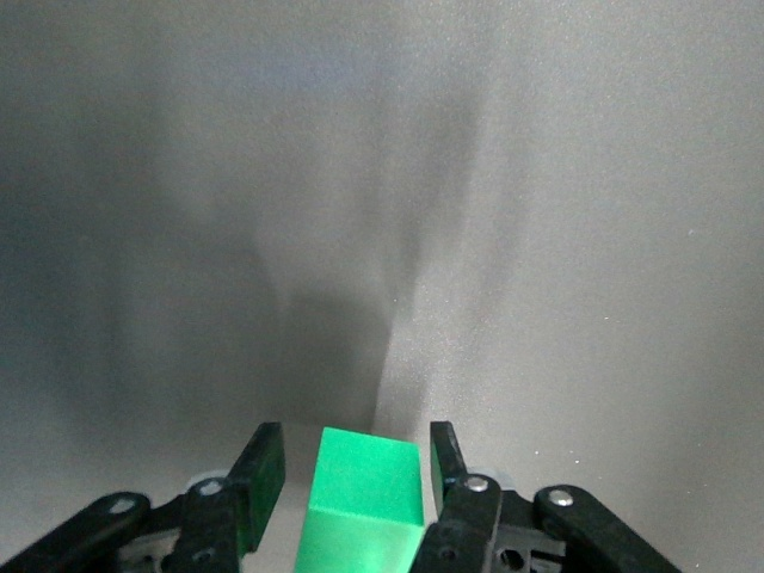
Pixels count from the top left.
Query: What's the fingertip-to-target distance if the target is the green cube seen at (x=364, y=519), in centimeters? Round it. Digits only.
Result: 3
